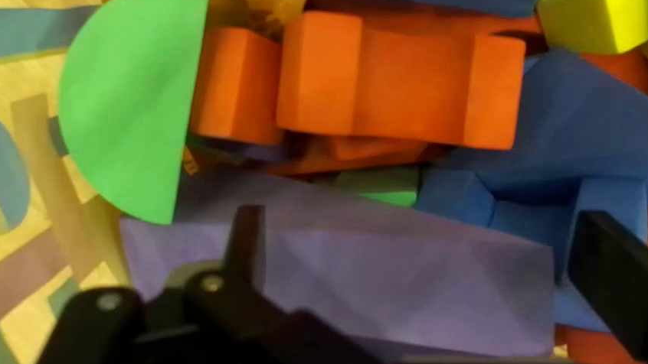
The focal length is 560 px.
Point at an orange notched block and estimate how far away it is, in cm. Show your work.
Location: (409, 90)
Opposite edges: (281, 64), (521, 85)
Apparent size = √((521 − 281)² + (85 − 64)²) = 241 px
True size ≈ 7.9 cm
Depth = focal length × true size / apparent size = 560 × 7.9 / 241 = 18.4 cm
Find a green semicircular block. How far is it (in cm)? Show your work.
Location: (132, 97)
Opposite edges: (60, 81), (190, 103)
Apparent size = √((190 − 60)² + (103 − 81)²) = 132 px
True size ≈ 4.0 cm
Depth = focal length × true size / apparent size = 560 × 4.0 / 132 = 17.0 cm
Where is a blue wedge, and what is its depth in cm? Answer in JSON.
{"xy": [591, 129], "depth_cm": 19.0}
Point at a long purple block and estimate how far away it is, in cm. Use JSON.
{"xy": [409, 281], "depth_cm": 17.6}
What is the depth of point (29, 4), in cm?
31.2
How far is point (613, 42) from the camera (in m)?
0.193
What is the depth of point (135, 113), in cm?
17.4
